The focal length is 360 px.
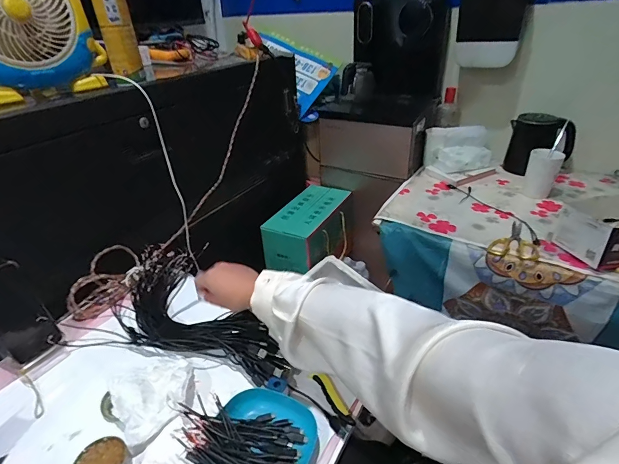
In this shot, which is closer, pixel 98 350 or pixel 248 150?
pixel 98 350

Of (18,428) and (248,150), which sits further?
(248,150)

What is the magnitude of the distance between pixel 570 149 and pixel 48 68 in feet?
4.42

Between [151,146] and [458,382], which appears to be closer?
[458,382]

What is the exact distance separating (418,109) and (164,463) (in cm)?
119.5

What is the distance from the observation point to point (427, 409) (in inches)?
13.66

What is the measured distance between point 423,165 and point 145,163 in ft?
2.73

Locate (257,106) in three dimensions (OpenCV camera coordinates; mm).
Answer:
(-161, -385, 1119)

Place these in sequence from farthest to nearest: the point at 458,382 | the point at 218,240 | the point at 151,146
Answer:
1. the point at 218,240
2. the point at 151,146
3. the point at 458,382

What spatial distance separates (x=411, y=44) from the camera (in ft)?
3.58

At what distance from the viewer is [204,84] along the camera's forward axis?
0.92 metres

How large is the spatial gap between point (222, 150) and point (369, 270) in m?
0.69

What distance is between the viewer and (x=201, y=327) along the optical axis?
0.62 meters

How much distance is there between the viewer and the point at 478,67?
1.12 metres

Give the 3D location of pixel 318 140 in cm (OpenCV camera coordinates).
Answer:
(3.0, -32.1, 128.0)

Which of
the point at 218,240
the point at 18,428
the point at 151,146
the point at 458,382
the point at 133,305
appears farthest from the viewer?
the point at 218,240

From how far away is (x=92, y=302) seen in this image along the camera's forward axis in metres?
0.73

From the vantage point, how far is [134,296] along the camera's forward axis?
28.80 inches

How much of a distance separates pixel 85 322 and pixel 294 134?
0.81m

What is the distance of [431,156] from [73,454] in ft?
3.70

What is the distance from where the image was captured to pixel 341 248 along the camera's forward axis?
1.26 metres

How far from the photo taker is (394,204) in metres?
0.99

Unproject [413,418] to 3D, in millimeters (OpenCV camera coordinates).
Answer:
(103, 185, 361)
